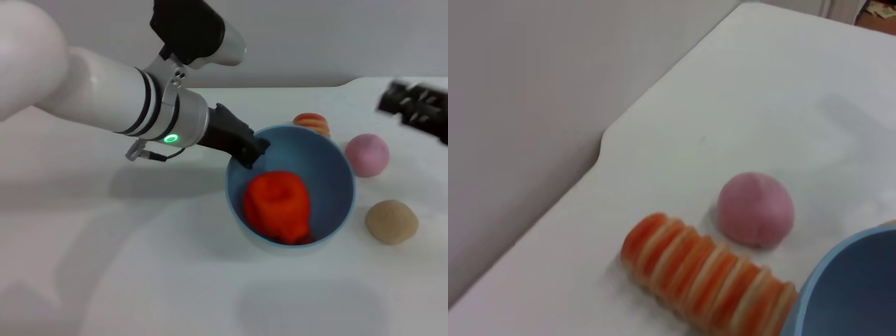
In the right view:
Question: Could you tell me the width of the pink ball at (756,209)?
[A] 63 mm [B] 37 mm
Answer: A

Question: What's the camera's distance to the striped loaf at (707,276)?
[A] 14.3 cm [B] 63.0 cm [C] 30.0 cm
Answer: C

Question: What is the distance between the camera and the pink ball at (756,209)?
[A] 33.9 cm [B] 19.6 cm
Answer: A

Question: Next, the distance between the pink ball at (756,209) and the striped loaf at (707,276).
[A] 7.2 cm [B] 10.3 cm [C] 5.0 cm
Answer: A

